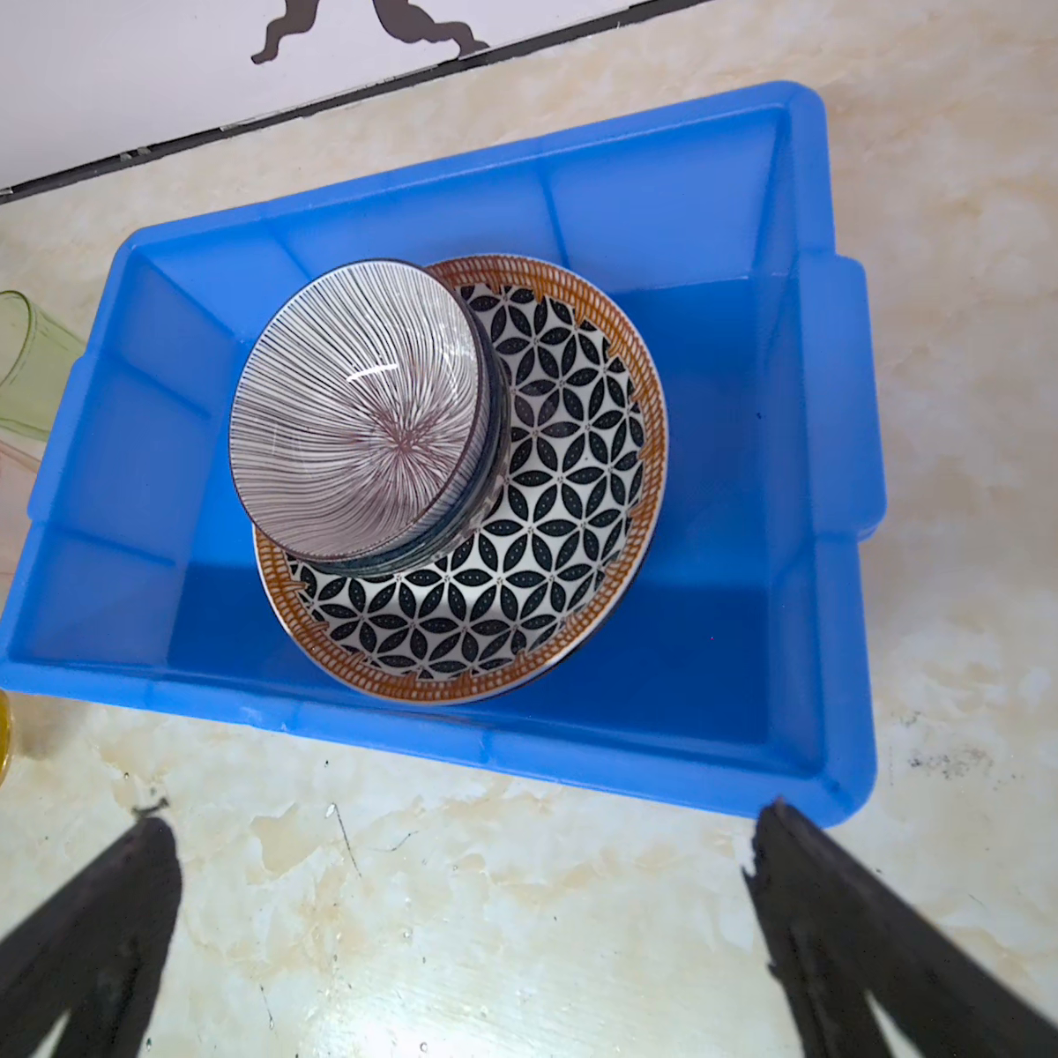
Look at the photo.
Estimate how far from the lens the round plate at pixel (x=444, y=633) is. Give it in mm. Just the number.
271

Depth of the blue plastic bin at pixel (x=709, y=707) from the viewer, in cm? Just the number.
25.4

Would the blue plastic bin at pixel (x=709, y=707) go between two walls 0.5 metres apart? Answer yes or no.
Yes

